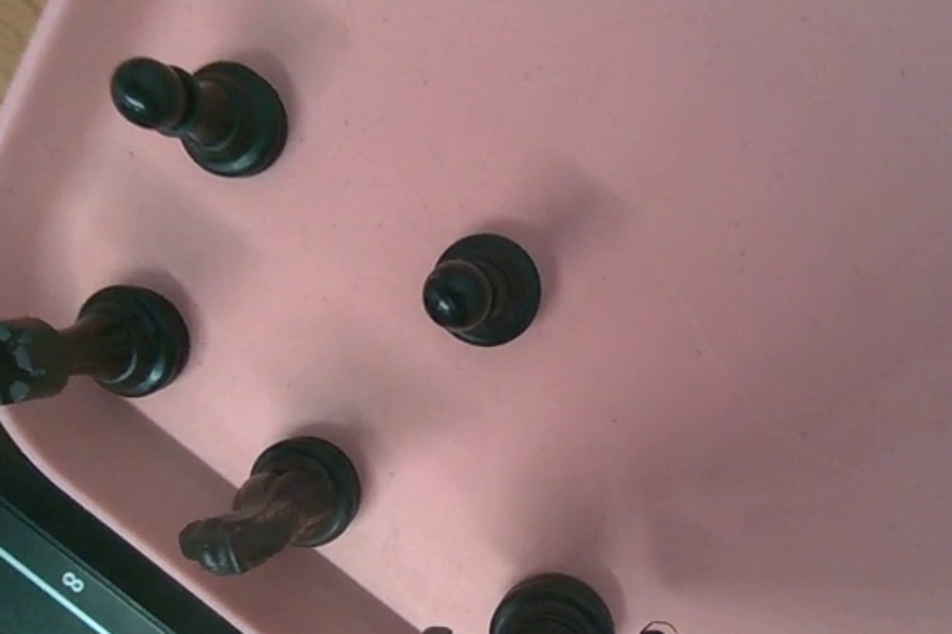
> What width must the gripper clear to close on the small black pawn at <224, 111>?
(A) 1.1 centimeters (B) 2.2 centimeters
(B)
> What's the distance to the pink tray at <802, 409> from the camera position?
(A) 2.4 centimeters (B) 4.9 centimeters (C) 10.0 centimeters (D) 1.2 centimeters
(C)
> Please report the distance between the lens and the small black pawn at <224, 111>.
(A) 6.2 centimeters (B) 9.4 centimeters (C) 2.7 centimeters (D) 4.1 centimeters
(B)
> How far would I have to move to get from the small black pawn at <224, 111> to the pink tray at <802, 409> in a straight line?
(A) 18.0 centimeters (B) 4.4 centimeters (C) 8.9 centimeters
(C)
